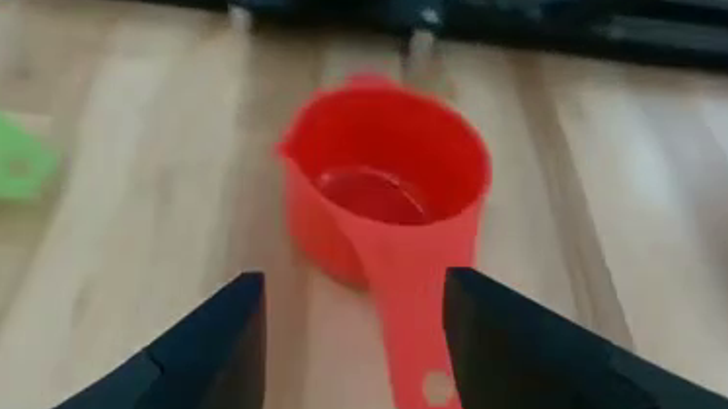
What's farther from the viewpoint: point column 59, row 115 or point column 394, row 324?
Point column 59, row 115.

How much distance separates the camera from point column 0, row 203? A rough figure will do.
27 centimeters.

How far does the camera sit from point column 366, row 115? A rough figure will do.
28 centimeters.

